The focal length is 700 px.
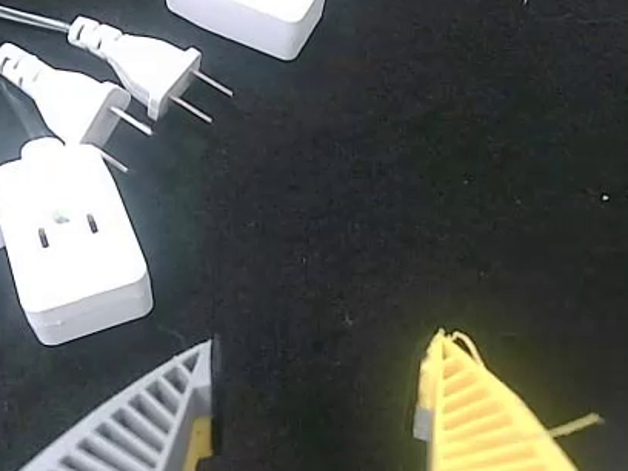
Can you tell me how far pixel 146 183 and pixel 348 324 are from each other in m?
0.07

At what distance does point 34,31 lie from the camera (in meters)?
0.22

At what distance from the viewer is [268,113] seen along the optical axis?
0.727 ft

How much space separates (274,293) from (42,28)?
0.378ft

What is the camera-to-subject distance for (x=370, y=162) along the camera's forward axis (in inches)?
8.58

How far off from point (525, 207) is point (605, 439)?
0.233 ft

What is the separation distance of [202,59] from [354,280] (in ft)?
0.30

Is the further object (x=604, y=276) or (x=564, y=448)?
(x=604, y=276)

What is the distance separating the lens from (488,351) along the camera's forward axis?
192 mm

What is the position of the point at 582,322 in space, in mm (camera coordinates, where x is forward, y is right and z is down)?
(201, 75, 25)

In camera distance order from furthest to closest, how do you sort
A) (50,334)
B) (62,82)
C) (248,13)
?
(248,13), (62,82), (50,334)

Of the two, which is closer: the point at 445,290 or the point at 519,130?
the point at 445,290

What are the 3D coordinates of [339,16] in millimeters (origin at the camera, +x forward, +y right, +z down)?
(249, 9, -77)

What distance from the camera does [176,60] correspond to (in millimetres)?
213

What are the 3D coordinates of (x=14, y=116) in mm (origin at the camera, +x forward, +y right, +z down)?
(205, -89, -35)

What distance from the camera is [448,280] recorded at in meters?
0.20

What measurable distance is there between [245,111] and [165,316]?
0.07m

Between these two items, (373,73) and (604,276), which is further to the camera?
(373,73)

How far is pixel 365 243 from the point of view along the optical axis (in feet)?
0.67

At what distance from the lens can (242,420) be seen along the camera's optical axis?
172 millimetres

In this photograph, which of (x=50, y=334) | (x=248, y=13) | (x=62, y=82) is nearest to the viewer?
(x=50, y=334)

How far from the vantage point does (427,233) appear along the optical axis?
208mm

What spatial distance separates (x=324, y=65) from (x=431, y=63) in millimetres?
38
